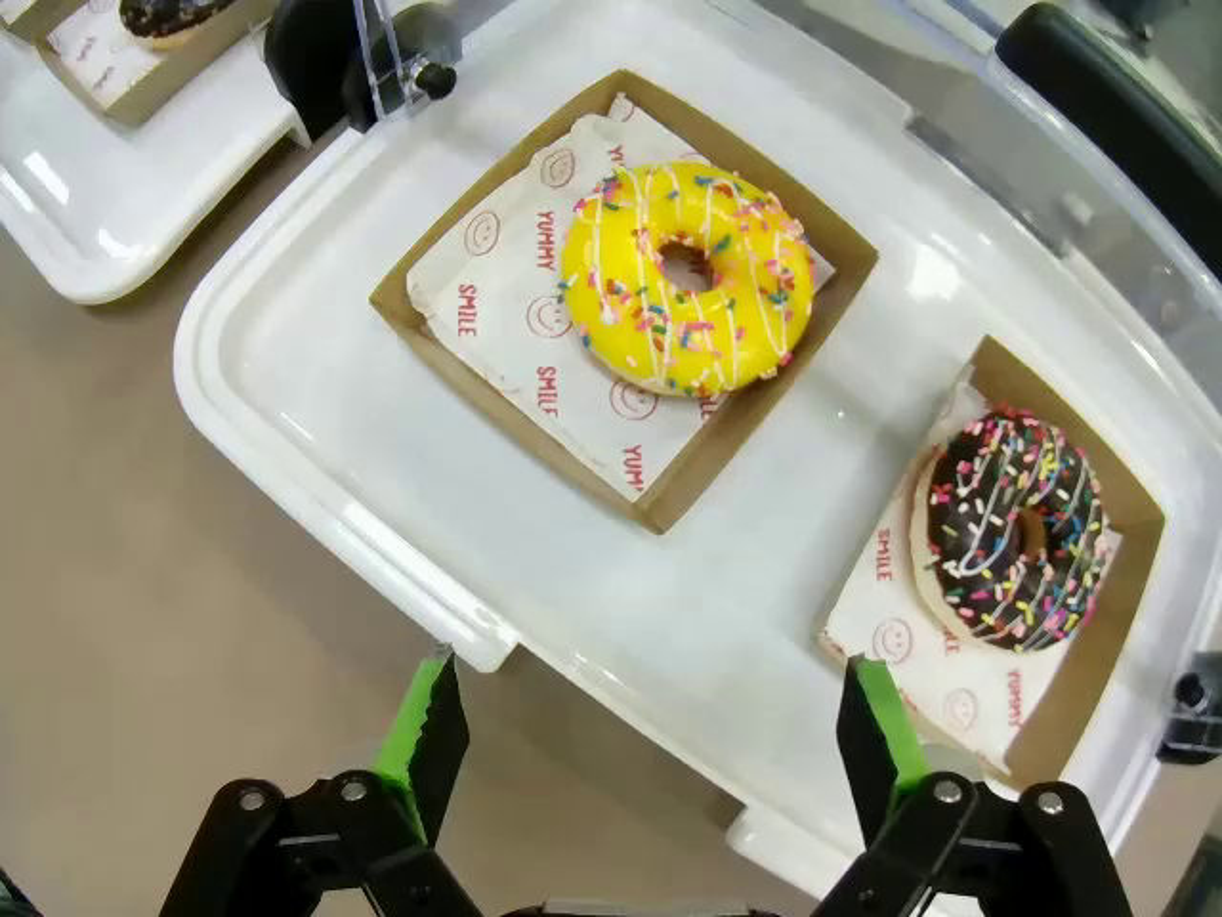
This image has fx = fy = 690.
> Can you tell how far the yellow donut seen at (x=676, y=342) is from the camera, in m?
Close to 0.227 m.
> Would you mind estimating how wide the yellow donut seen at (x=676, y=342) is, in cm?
I'd say 9.0 cm.
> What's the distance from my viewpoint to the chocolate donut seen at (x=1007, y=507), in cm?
I'd say 22.5 cm.
